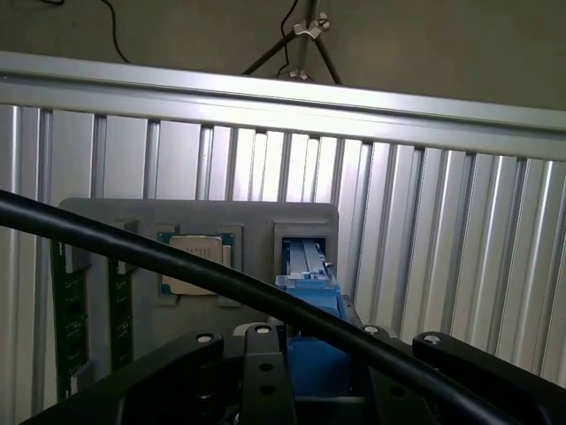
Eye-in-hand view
Of pixel 95,38 and pixel 540,302, which has the smaller depth? Pixel 540,302.
Give the depth of pixel 286,15 relative to the camera. I need it in inches. No need to be exact. ~42 inches.
How far away from the viewer does pixel 151,330 sit in inches? No need to be exact. ~10 inches.
the depth at pixel 420,322 in inches? No need to be exact. ~11 inches.
What is the Euclidean distance between pixel 151,330 and pixel 420,322 in inches? No need to be exact. ~8 inches.
